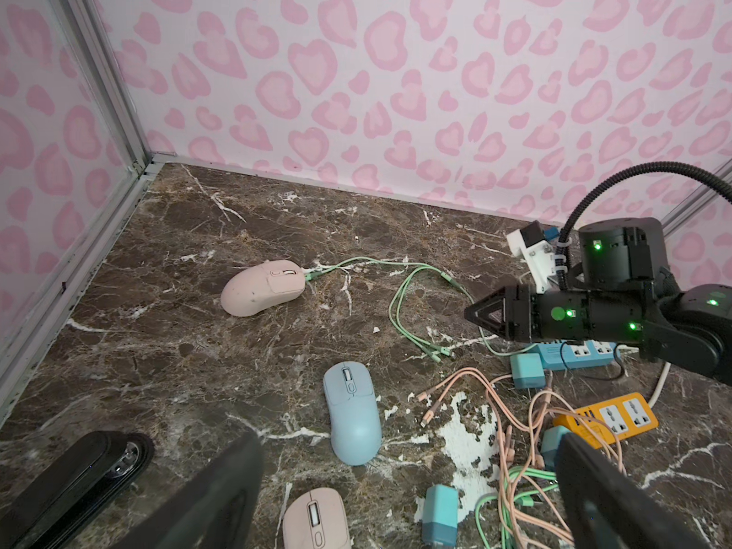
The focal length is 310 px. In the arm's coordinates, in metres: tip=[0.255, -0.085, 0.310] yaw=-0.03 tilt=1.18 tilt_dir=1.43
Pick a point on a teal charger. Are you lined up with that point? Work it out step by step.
Teal charger: at (441, 496)
Where the gripper would land if lowered vertically: (331, 516)
Error right in the picture ≈ 0.111 m
Error up in the picture ≈ 0.016 m
Picture right, in the arm's axes = (cos(yaw), sin(yaw)) = (cos(-0.03), sin(-0.03)) = (1.000, -0.030)
Picture up, in the arm's axes = (-sin(yaw), cos(yaw)) = (0.030, 1.000)
Move = error right · picture right + error up · picture up = 0.111 · (1.000, -0.030) + 0.016 · (0.030, 1.000) = (0.111, 0.013) m
Goal = tip + move = (0.255, -0.085) + (0.111, 0.013) = (0.366, -0.072) m
Length of the move = √(0.111² + 0.013²) = 0.112 m
Lined up (within 0.02 m)? 0.112 ≥ 0.02, so no
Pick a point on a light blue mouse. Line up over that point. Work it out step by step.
Light blue mouse: at (356, 429)
Where the gripper would land if lowered vertically: (331, 516)
Error right in the picture ≈ 0.016 m
Error up in the picture ≈ 0.073 m
Picture right, in the arm's axes = (cos(yaw), sin(yaw)) = (cos(-0.03), sin(-0.03)) = (1.000, -0.030)
Picture up, in the arm's axes = (-sin(yaw), cos(yaw)) = (0.030, 1.000)
Move = error right · picture right + error up · picture up = 0.016 · (1.000, -0.030) + 0.073 · (0.030, 1.000) = (0.018, 0.073) m
Goal = tip + move = (0.255, -0.085) + (0.018, 0.073) = (0.273, -0.012) m
Length of the move = √(0.018² + 0.073²) = 0.075 m
Already lined up (within 0.02 m)? 0.075 ≥ 0.02, so no
